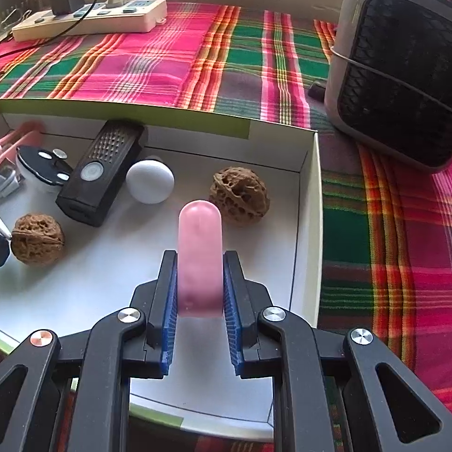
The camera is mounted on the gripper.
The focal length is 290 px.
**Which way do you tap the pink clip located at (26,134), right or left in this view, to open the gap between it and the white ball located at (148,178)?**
Left

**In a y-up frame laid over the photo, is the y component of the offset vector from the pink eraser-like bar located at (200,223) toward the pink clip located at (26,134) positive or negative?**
Positive

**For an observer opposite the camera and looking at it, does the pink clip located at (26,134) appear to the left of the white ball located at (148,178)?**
No

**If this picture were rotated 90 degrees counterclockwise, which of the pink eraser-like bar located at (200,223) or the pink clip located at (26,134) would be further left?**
The pink clip

